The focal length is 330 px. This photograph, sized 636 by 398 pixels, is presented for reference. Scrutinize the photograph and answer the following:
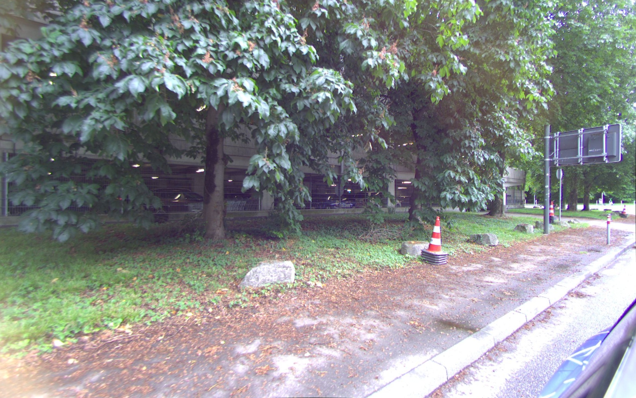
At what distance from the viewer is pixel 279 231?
7.68 meters

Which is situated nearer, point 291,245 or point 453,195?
point 291,245

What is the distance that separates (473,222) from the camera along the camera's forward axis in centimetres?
1407

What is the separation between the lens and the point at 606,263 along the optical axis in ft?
24.3

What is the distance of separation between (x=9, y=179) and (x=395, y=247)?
7090mm

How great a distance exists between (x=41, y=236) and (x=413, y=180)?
7.78 m

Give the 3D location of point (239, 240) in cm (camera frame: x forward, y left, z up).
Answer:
(705, 159, -93)

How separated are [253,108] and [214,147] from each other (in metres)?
4.09

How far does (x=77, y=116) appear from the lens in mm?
3385

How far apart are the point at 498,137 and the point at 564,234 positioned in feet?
20.6

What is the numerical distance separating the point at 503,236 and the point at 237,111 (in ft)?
33.9

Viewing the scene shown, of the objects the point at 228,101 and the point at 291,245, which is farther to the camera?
the point at 291,245

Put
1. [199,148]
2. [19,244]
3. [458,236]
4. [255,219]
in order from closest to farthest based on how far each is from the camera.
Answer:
[19,244] → [199,148] → [458,236] → [255,219]

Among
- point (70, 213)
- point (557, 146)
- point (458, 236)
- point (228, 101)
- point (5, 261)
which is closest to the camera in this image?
point (228, 101)

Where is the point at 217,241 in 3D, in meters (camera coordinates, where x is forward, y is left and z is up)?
(6.68, 1.96, -0.91)

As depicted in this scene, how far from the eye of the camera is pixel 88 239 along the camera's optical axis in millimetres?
6440

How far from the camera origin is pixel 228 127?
319cm

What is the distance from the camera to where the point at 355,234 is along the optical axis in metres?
9.62

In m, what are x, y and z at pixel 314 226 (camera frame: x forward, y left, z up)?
(10.54, -0.03, -0.97)

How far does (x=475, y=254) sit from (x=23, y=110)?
27.7 feet

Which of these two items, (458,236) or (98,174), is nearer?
(98,174)

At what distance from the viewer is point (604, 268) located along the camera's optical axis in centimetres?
715

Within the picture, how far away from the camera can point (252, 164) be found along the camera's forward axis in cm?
367
